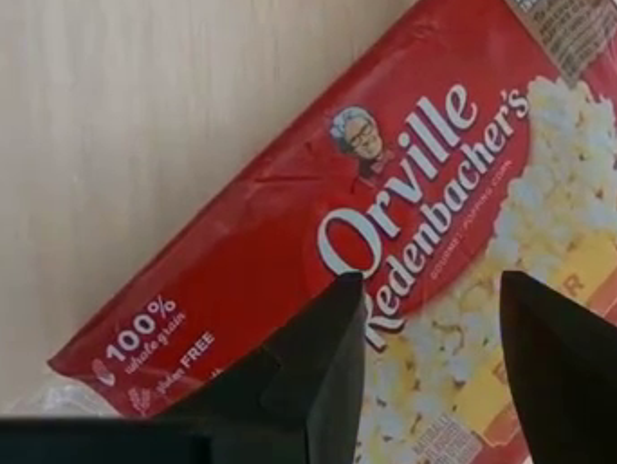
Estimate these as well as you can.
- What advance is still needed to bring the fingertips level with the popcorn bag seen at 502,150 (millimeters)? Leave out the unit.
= 40
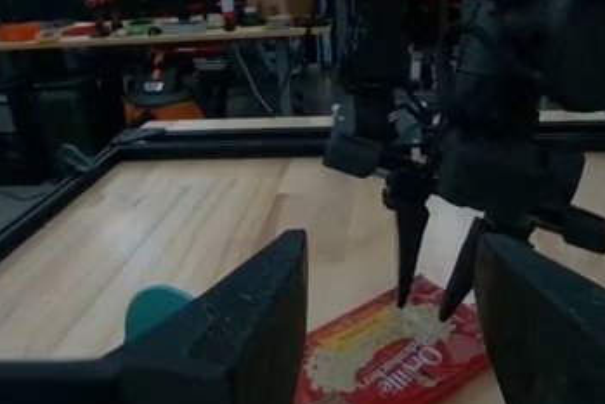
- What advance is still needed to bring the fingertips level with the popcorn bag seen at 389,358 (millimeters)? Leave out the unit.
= 226
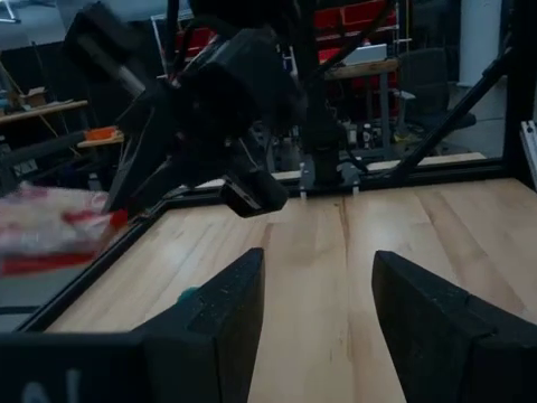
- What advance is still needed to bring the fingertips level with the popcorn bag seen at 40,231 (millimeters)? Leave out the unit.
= 64
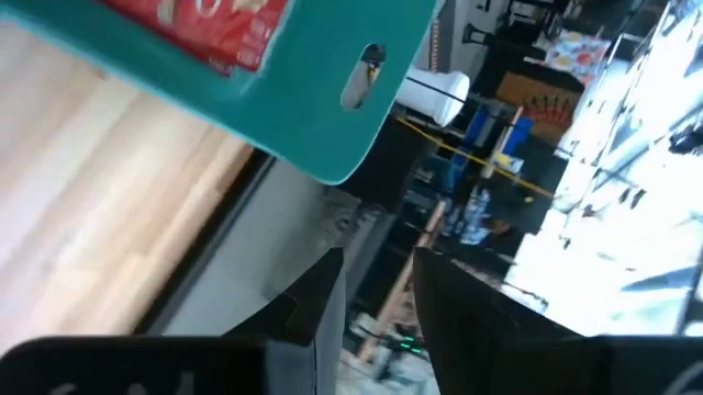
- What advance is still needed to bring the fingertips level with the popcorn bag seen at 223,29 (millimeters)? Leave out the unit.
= 156
